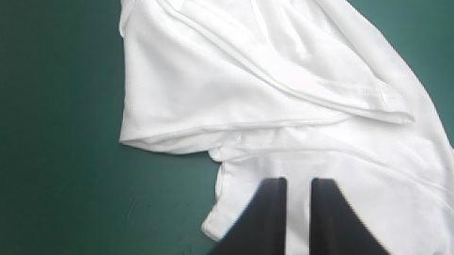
Input: The distance from the gripper fingertips to the T-shirt at 257,55 is what (m)?
Output: 0.300 metres
